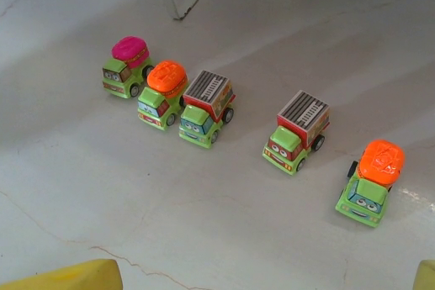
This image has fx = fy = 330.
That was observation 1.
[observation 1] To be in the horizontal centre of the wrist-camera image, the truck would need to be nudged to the left.
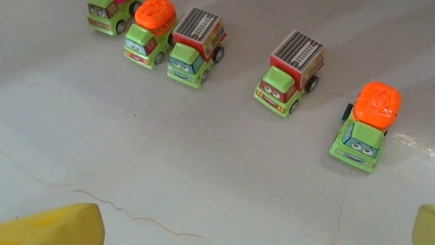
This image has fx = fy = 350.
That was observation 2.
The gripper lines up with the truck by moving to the right.
